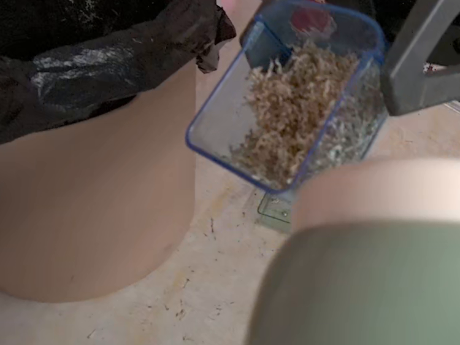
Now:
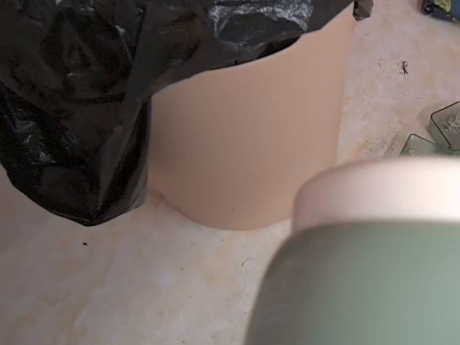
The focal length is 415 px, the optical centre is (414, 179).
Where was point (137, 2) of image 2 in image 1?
out of view
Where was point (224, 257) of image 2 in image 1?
[65, 332]
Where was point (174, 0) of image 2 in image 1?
out of view
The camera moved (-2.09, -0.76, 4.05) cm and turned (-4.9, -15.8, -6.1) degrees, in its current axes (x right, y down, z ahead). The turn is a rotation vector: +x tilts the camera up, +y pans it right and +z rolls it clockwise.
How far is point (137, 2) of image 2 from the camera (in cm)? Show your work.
Match in image 1: out of view, so can't triangulate
Estimated depth ~ 16.3 cm
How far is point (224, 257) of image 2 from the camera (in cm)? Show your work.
Match in image 1: (65, 332)
Lens distortion: small, but non-square pixels can throw off triangulation
Estimated depth ~ 41.0 cm
